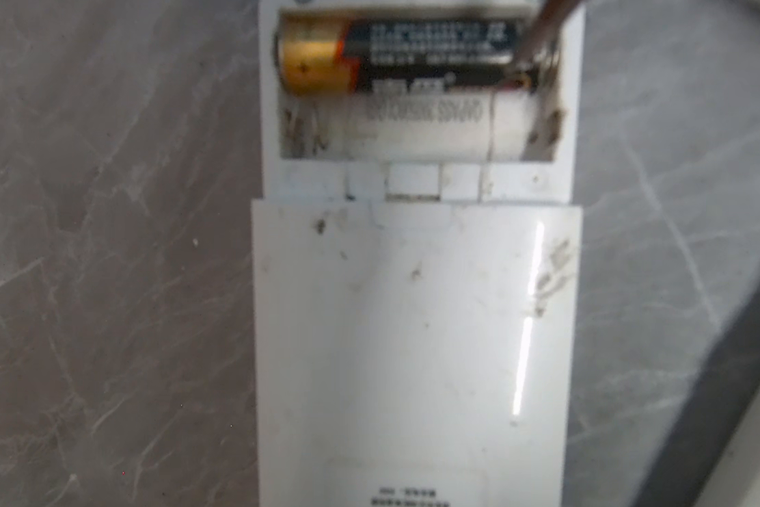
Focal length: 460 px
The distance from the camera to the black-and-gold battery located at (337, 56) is 2.9 in.
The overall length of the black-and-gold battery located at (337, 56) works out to 1.5 in.
